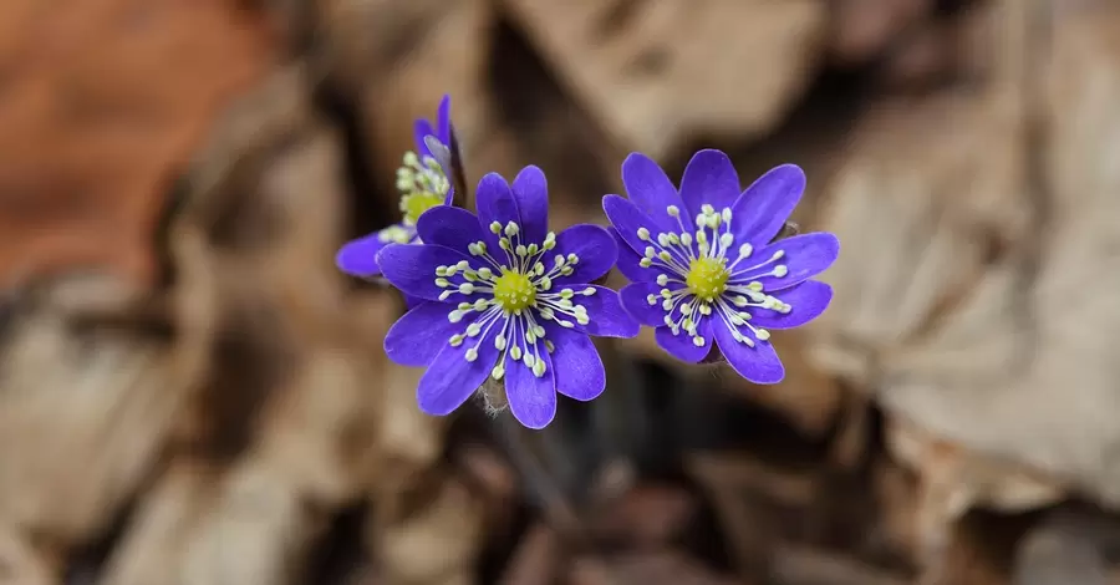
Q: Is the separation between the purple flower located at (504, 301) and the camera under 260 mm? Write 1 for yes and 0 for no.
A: 1
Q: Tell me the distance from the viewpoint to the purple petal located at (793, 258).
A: 129 mm
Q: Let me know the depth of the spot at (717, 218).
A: 132 mm
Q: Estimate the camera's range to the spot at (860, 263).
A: 185 mm
